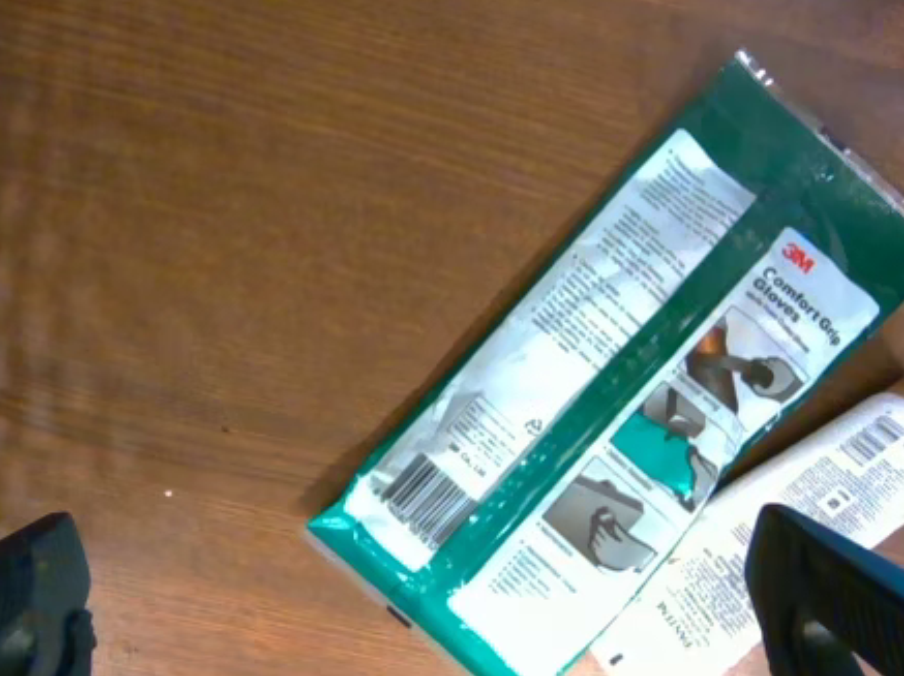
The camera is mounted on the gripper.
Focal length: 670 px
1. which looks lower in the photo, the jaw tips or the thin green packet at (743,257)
the jaw tips
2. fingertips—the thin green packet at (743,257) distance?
around 27.8cm
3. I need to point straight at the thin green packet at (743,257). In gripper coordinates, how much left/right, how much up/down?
right by 15.3cm, down by 4.6cm
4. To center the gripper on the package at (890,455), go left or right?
right
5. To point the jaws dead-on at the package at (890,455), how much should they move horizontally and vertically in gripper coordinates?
right by 21.2cm, down by 12.1cm
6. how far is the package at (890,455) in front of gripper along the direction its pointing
around 17.1cm
